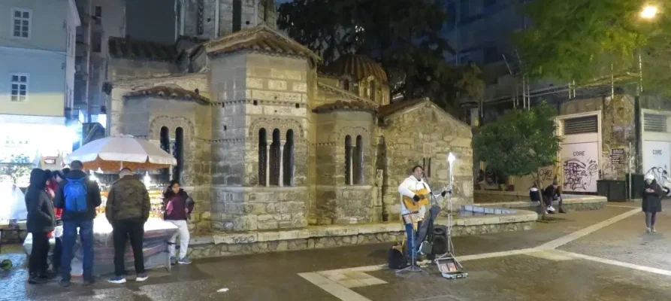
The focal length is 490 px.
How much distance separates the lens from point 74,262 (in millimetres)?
7828

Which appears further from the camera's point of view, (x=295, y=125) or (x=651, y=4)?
(x=295, y=125)

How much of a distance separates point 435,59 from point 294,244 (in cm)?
1851

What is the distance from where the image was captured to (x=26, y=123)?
23.0m

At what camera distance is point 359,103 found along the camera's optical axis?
43.9 ft

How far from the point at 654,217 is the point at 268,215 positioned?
10128mm

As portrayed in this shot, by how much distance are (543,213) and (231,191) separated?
10.6 m

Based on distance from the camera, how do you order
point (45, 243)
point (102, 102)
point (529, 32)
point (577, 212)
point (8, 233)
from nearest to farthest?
1. point (45, 243)
2. point (8, 233)
3. point (529, 32)
4. point (577, 212)
5. point (102, 102)

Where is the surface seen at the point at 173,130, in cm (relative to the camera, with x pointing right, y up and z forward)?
(-376, 46, 1147)

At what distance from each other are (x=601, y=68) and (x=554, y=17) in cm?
240

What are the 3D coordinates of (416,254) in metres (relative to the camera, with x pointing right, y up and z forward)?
(1.44, -1.85, 8.75)

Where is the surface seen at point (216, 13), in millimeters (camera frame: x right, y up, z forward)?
(-4040, 4641, 16750)

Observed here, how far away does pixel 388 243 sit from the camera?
38.0ft

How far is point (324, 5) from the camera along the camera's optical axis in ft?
90.5

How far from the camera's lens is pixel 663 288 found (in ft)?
23.7

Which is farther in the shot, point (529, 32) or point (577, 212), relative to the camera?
point (577, 212)

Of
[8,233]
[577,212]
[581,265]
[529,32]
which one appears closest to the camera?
[581,265]

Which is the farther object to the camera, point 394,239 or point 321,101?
point 321,101

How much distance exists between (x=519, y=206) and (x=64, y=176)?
1592 centimetres

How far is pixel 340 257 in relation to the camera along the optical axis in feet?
32.3

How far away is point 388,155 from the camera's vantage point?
15.0 metres

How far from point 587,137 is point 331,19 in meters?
14.9

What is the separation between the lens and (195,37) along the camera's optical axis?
668 inches
